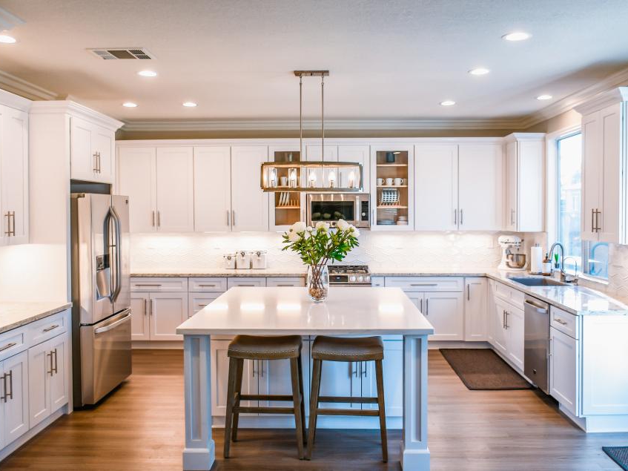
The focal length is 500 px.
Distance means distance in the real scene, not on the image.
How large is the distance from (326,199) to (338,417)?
287 centimetres

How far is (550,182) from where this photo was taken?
5.32 metres

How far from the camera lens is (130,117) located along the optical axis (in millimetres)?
5848

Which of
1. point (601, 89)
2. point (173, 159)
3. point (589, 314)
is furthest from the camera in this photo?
point (173, 159)

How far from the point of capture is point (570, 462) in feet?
9.90

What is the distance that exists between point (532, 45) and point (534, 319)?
218cm

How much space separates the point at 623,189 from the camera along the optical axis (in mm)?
3433

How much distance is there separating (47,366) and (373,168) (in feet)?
12.5

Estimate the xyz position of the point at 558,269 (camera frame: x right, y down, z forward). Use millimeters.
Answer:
(2497, 348, 5002)

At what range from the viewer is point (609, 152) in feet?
11.7

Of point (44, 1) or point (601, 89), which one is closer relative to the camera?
point (44, 1)

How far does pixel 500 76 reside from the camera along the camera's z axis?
4045mm

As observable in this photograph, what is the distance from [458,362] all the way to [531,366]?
3.25 feet

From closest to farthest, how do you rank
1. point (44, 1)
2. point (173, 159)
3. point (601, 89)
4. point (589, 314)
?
point (44, 1)
point (589, 314)
point (601, 89)
point (173, 159)

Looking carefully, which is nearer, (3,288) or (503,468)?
(503,468)

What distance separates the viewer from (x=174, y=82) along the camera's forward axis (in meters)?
4.25

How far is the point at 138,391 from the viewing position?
4403 mm

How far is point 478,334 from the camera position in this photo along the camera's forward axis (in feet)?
18.3

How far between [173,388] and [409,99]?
3.52m

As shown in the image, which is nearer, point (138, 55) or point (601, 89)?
point (138, 55)

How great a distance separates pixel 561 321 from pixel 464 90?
2.21 m

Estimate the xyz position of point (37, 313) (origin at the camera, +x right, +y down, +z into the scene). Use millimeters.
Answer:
(-1917, 540, 3492)

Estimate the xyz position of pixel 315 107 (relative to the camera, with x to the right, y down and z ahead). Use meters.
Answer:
(0.02, -1.35, 5.24)
